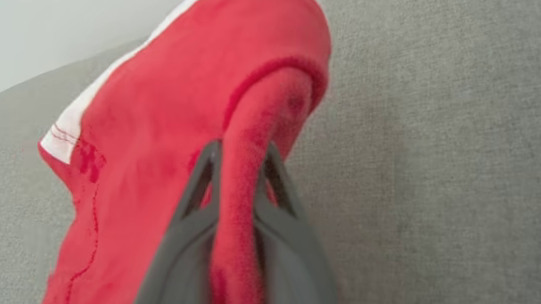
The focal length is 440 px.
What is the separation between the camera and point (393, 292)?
158 mm

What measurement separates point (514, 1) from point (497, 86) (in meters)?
0.049

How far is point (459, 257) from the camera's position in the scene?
0.155 metres

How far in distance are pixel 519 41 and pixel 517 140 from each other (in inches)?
1.93

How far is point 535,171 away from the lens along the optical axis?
15.8cm

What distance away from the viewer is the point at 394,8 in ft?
0.753

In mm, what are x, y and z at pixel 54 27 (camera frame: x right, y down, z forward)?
(-279, -162, 533)

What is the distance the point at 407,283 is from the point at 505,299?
2.9cm

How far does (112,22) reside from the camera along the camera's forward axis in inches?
20.47

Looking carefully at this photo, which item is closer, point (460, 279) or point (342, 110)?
point (460, 279)

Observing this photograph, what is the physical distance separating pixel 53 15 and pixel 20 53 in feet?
0.365

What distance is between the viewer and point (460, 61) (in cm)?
19.4

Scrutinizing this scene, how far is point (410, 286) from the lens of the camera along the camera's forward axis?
0.156 meters

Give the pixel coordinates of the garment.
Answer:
(179, 91)

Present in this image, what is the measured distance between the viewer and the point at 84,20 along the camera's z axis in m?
0.521

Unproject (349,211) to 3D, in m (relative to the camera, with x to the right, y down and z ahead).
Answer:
(0.031, 0.023, 0.179)
